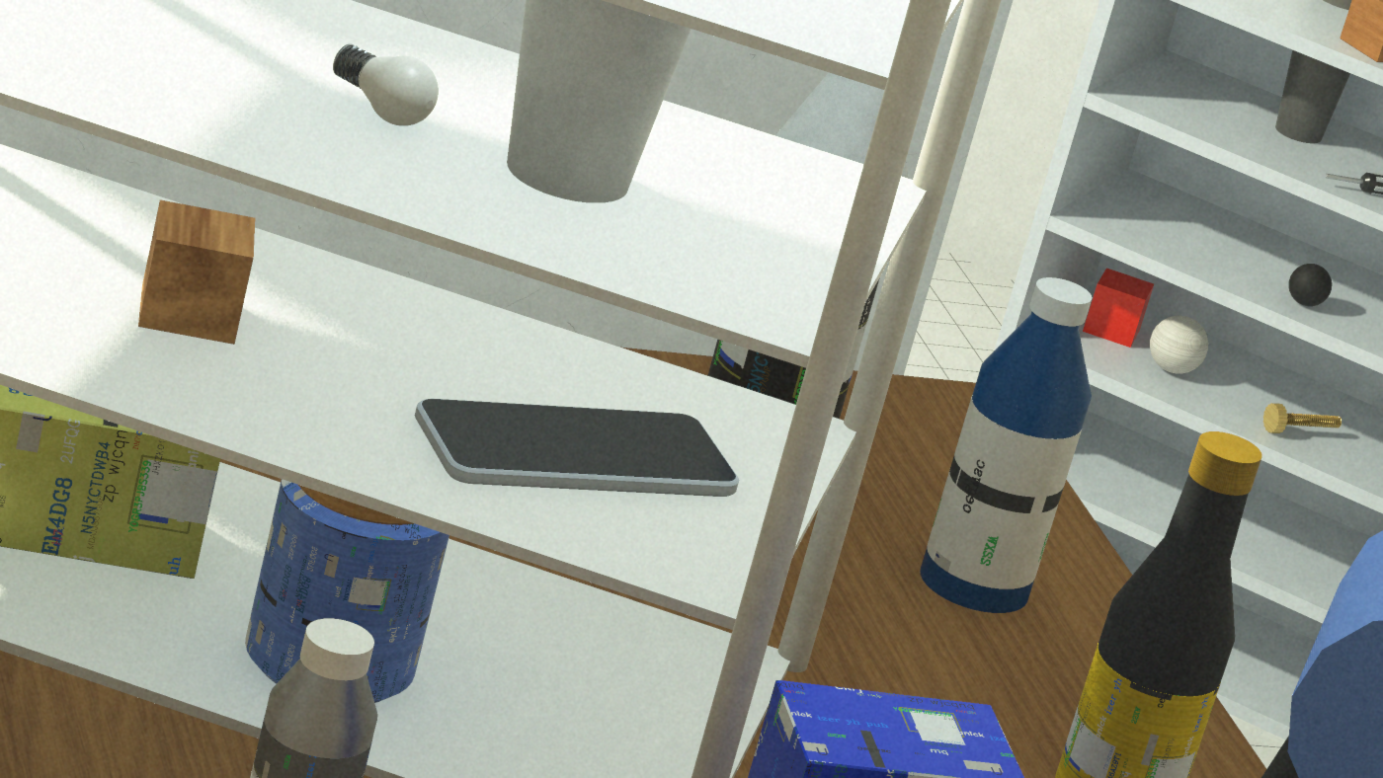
Q1. Give me the range from the camera to the block seen at (197, 272). (in cm) Round it. Write numbers in words.
A1. Two hundred two centimetres

Q2. Quick check: how far is the phone seen at (575, 448) from the block seen at (197, 272)? (in cm) Round it. Write numbers in words.
A2. Twenty centimetres

Q3. From this vantage point, how far off is the phone seen at (575, 448)? (in cm) Round it. Write numbers in words.
A3. Two hundred centimetres

Q4. Which one is less deep in the scene, the spot at (49, 725) or the spot at (990, 306)?
A4. The spot at (49, 725)

Q5. From where this photo was taken, how far away is the spot at (39, 25)? (in cm) Round it. Write numbers in words.
A5. One hundred ninety-eight centimetres

